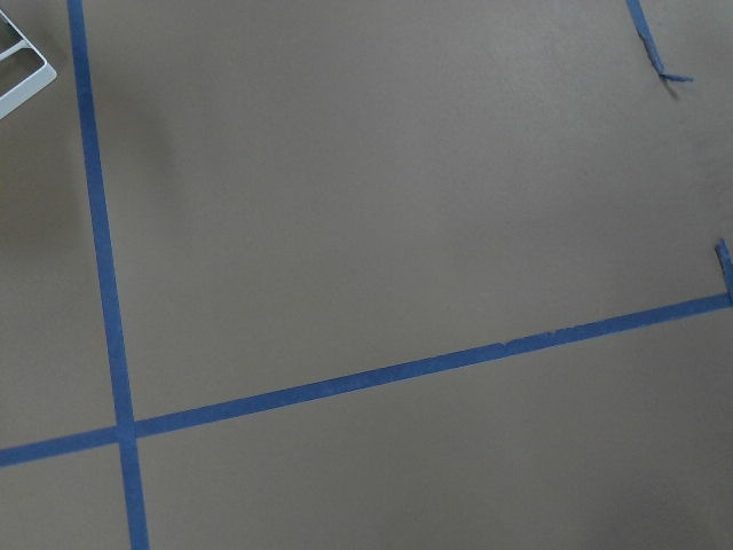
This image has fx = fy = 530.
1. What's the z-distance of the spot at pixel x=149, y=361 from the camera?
Roughly 12.7 inches.
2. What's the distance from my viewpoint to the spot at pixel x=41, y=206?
13.2 inches.
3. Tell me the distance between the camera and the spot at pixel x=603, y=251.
The depth is 14.1 inches.
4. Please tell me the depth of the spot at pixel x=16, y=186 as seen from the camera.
13.3 inches, roughly.
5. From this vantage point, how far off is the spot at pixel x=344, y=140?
Estimated at 14.2 inches.
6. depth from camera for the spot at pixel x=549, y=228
It's about 14.1 inches away.
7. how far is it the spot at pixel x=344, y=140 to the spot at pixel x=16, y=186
8.3 inches
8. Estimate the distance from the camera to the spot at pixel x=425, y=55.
Approximately 14.9 inches.
